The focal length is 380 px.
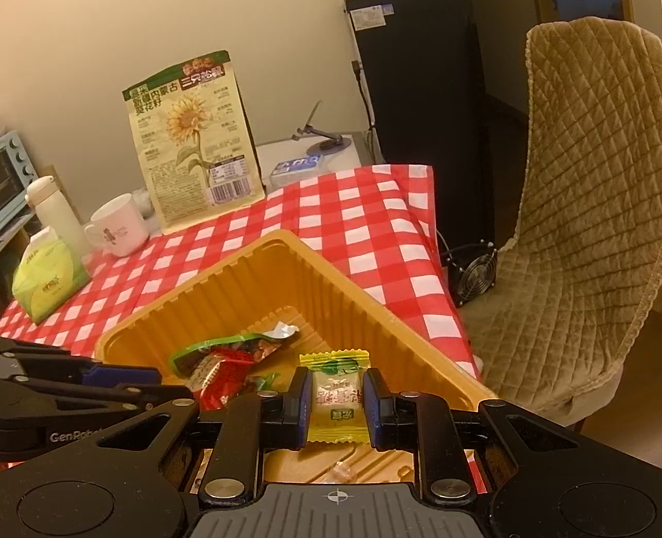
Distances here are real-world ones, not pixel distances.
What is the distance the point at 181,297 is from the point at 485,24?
10.550 ft

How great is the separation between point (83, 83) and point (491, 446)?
1.492m

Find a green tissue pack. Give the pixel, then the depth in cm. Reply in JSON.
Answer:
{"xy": [49, 284], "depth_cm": 50.2}

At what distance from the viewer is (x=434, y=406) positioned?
0.285 feet

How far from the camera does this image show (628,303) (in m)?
0.488

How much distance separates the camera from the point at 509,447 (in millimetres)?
65

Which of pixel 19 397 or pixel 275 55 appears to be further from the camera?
pixel 275 55

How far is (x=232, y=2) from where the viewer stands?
0.944 m

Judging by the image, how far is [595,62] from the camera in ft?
1.448

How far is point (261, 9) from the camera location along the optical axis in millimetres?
964

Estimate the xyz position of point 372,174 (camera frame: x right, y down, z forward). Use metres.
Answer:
(0.062, -0.140, 0.562)

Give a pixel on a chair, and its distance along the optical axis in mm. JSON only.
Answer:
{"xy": [595, 196], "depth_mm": 540}

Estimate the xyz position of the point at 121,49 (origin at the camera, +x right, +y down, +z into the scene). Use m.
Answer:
(-0.692, -0.735, 0.990)

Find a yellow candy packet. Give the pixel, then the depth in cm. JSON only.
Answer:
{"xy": [336, 405], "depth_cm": 13.2}

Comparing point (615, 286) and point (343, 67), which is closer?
point (615, 286)

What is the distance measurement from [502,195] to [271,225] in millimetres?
1740

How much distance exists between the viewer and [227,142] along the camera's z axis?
0.565 metres

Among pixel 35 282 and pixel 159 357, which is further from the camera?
pixel 35 282

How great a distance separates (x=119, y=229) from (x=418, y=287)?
47.8 centimetres

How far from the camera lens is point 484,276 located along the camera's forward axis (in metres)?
0.743
